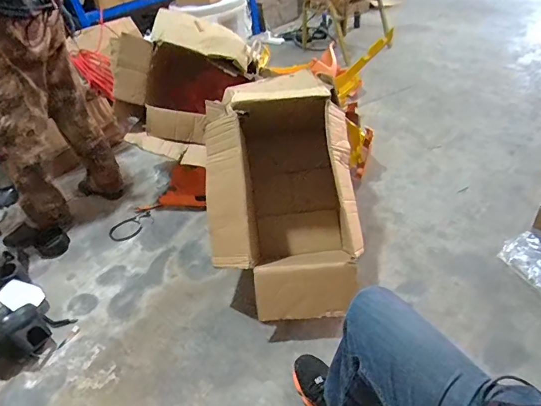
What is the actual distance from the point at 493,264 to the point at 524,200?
1.046ft

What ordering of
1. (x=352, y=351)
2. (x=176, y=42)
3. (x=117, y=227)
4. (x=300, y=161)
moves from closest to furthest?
(x=352, y=351) → (x=300, y=161) → (x=176, y=42) → (x=117, y=227)

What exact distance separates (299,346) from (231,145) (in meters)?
0.617

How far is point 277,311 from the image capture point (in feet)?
3.619

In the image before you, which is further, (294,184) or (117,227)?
(117,227)

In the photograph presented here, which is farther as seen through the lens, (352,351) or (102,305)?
(102,305)

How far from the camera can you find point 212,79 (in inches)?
56.85

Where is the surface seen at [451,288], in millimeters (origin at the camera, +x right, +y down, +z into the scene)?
(567, 268, 1206)

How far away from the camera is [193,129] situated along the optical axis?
4.716 ft

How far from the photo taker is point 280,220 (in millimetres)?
1450

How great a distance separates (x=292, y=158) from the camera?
126.2 centimetres

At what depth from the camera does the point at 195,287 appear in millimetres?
1335

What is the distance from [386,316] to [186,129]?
43.10 inches

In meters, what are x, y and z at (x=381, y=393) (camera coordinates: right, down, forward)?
(0.157, 0.269, 0.544)

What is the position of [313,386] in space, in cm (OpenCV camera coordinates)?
(10.6, 44.8, 93.8)

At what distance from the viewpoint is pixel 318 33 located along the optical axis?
230.4 cm

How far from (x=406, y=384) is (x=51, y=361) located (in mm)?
1104

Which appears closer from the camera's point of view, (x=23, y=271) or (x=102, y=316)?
(x=102, y=316)

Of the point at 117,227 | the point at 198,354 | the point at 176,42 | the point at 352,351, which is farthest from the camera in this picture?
the point at 117,227

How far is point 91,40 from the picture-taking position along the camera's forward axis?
2.234 meters

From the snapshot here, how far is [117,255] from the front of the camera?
149.7cm

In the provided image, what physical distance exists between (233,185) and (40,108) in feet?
2.685

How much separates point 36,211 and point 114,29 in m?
1.292
